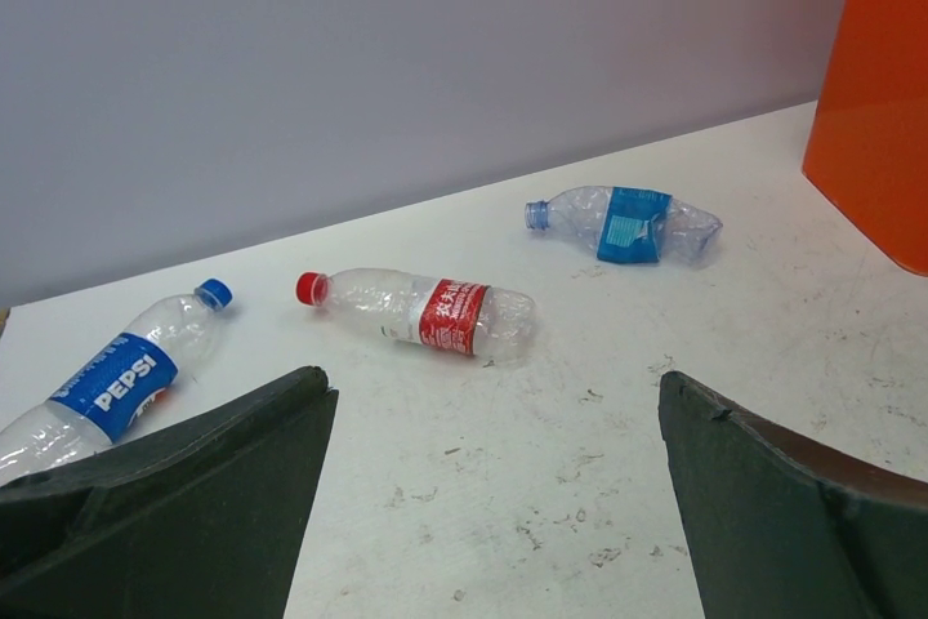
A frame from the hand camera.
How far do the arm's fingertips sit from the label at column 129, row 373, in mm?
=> 436 mm.
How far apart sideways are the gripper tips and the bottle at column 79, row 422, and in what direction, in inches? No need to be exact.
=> Left: 13 in.
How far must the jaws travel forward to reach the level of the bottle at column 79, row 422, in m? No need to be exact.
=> 0.12 m.
